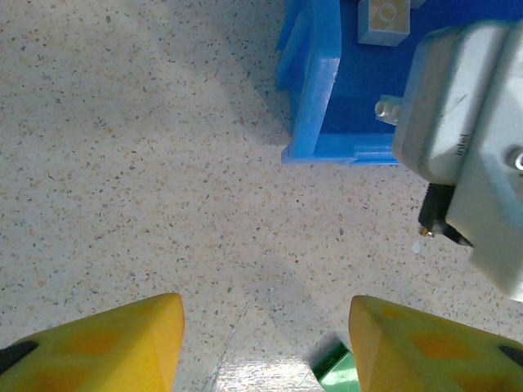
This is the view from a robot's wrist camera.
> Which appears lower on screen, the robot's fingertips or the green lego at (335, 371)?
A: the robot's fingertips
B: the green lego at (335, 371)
B
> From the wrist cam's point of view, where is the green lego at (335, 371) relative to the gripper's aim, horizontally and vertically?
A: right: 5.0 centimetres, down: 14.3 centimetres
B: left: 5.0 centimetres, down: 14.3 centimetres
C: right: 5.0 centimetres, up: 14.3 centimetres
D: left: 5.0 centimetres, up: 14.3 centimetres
A
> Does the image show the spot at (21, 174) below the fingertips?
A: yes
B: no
B
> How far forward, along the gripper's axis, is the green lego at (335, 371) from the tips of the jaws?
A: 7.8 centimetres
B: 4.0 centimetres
A
